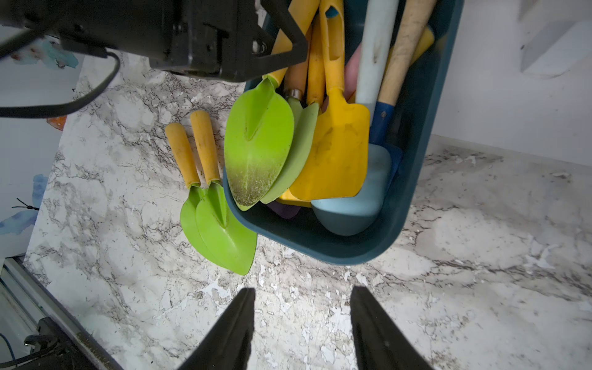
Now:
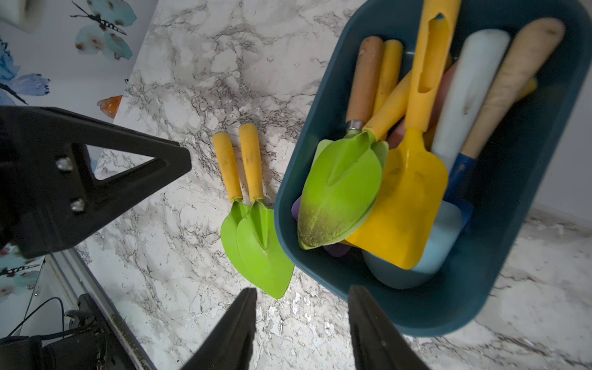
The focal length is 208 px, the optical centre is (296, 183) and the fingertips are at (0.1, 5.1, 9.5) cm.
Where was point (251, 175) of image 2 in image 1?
[205, 157]
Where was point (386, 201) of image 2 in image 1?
[327, 154]
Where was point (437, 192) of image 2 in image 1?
[363, 133]
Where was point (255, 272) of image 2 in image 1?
[219, 253]
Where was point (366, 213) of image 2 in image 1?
[293, 155]
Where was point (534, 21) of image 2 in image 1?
out of view
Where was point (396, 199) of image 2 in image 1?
[334, 150]
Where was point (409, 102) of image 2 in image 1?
[325, 68]
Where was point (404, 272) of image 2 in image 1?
[350, 218]
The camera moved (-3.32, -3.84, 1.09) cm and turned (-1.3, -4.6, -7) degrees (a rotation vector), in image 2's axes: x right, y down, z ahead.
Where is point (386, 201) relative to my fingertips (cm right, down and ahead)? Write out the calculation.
Same point in image 1: (327, 154)
Lens distortion: small
Without the rotation = (327, 154) rotated by (1.3, 4.6, 7) degrees = (348, 154)
Disparity in y = 154 − 201 = -47 px
Pixels from centre = 154 − 183 = -29 px
Depth = (focal length × move down − pixels from centre × move ahead) ÷ disparity = (208 × (-3.84) − (-29) × 1.09) ÷ (-47) = (-798.72 − (-31.61)) ÷ (-47) = -767.11 ÷ (-47) = 16.3 cm
Right of the camera = (x − centre x) × depth ÷ focal length = (386 − 296) × 16.3 ÷ 208 = 7.1 cm
Down from the camera = (y − centre y) × depth ÷ focal length = (201 − 183) × 16.3 ÷ 208 = 1.4 cm
From the fingertips = (right, down, depth) − fingertips = (7.1, 1.4, 16.3) − (0.1, 5.1, 9.5) = (7.0, -3.7, 6.8) cm
Between the fingers? no
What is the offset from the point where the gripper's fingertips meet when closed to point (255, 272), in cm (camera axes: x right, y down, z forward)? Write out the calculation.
Same point in image 1: (219, 253)
Lens distortion: small
Without the rotation = (219, 253) rotated by (1.3, 4.6, 7) degrees = (231, 237)
Disparity in y = 237 − 272 = -35 px
Pixels from centre = 237 − 183 = 54 px
Depth = (focal length × move down − pixels from centre × move ahead) ÷ disparity = (208 × (-3.84) − 54 × 1.09) ÷ (-35) = (-798.72 − 58.86) ÷ (-35) = -857.58 ÷ (-35) = 24.5 cm
Right of the camera ≈ -4.9 cm
Down from the camera ≈ 9.8 cm
From the fingertips = (right, down, depth) − fingertips = (-4.9, 9.8, 24.5) − (0.1, 5.1, 9.5) = (-5.0, 4.7, 15.0) cm
Between the fingers? no
